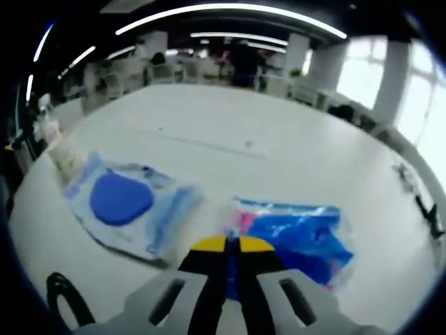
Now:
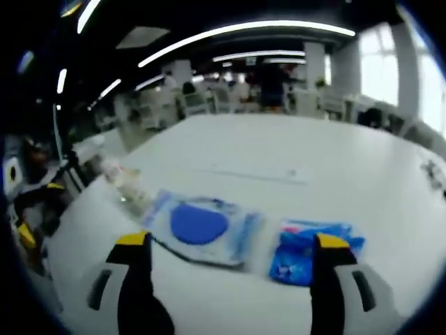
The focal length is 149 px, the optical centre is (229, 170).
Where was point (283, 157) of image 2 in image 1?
[240, 127]
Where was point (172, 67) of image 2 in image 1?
[147, 37]
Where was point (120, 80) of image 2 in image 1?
[94, 47]
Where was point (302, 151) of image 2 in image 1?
[265, 124]
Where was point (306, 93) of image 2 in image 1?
[278, 80]
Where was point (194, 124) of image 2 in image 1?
[155, 91]
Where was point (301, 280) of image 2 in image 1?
hidden
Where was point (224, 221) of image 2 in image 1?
[149, 196]
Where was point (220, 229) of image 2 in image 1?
[142, 207]
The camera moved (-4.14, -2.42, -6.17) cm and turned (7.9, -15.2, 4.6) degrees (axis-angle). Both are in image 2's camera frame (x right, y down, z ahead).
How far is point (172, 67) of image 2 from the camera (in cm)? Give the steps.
Match in image 1: (147, 37)
Lens distortion: too large to triangulate
Depth by eye ≈ 348.5 cm
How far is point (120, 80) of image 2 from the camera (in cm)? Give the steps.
Match in image 1: (94, 47)
Lens distortion: too large to triangulate
Depth by eye ≈ 310.6 cm
